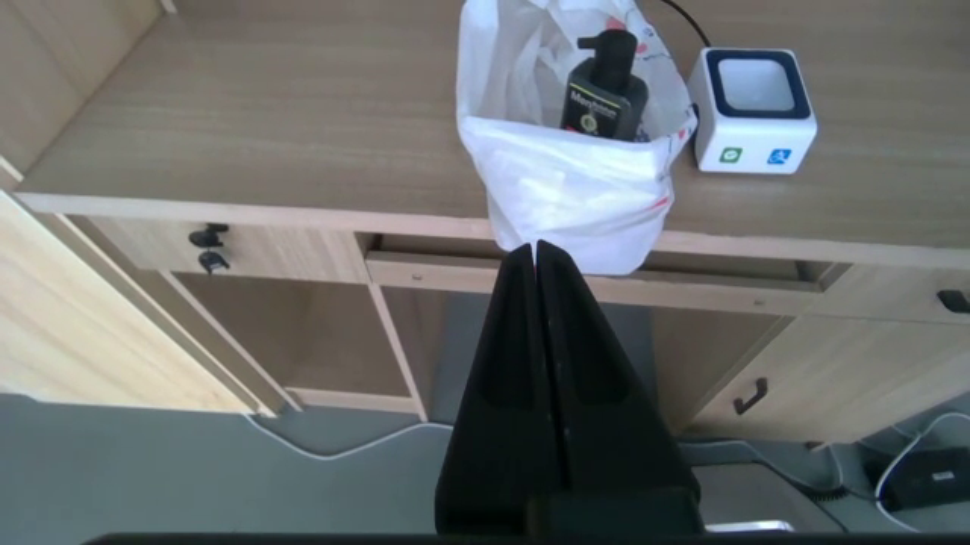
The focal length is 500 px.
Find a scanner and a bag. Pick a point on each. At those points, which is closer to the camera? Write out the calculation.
Scanner: at (754, 111), depth ≈ 42.7 cm
Bag: at (561, 197), depth ≈ 35.7 cm
Compare the depths: 35.7 < 42.7
Closer to the camera: bag
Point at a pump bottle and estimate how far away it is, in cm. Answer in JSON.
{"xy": [602, 91], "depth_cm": 37.7}
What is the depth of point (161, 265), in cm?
56.0
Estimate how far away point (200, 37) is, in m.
0.591
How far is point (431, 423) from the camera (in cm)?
102.9
